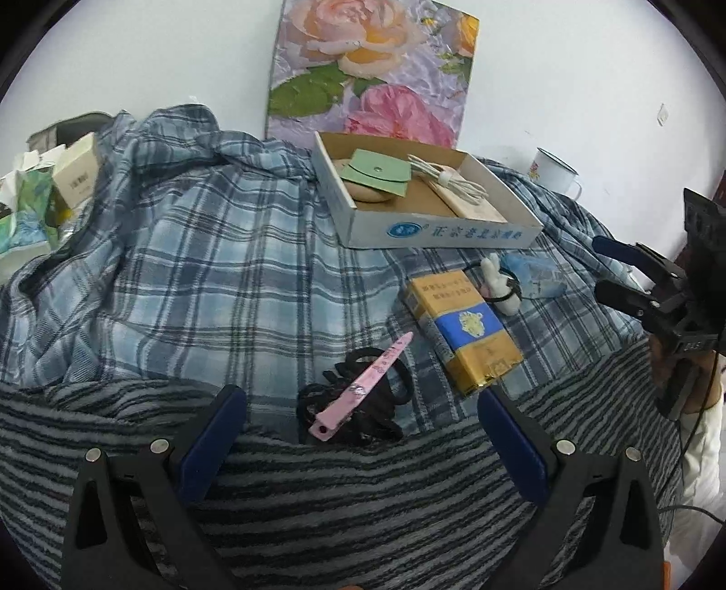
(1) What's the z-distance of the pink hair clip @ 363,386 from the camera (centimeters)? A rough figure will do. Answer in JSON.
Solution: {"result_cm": 13}
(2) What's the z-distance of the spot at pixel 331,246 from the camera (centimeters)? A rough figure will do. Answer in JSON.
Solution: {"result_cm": 23}
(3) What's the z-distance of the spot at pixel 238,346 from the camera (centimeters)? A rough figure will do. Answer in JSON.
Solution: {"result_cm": 16}
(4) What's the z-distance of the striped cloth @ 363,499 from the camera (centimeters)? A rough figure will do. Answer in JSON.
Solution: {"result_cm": 9}
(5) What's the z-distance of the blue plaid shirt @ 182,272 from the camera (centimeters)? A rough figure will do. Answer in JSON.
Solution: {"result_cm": 18}
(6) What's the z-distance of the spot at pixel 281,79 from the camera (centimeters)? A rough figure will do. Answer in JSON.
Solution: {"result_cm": 27}
